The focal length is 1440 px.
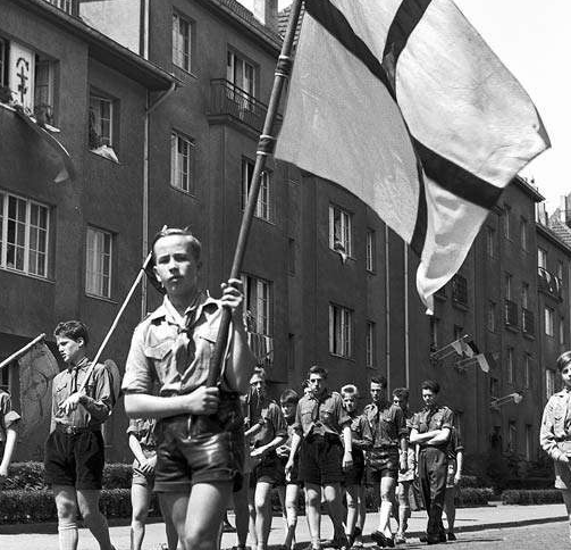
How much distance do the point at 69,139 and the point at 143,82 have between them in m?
3.72

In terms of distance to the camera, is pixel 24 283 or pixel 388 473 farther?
pixel 24 283

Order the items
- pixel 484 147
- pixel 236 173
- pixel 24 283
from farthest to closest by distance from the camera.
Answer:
pixel 236 173 > pixel 24 283 > pixel 484 147

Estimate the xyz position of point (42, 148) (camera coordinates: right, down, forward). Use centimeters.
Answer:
(-455, -238, 2725)

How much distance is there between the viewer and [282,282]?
3697 cm

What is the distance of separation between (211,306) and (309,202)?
33.0 metres

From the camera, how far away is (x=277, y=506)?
27.8 meters

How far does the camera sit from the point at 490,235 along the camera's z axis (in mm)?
56993

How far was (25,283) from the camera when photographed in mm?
26558

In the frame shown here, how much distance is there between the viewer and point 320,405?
1527cm

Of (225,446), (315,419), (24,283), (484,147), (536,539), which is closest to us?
(225,446)

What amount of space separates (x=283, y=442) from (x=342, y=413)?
39.8 inches

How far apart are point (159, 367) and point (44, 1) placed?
22.4m

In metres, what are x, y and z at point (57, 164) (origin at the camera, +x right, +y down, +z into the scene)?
(-4.27, -2.08, 27.20)

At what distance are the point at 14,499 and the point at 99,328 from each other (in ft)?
30.5

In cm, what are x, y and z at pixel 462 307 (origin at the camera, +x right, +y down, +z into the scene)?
(644, 118, 5238)

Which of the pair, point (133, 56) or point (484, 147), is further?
point (133, 56)

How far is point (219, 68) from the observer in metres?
35.2

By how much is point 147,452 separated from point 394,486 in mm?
7617

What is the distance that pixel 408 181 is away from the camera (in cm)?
723

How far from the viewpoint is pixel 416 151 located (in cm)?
726

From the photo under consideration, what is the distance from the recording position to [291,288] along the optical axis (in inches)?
1482

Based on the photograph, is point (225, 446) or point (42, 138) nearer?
point (225, 446)
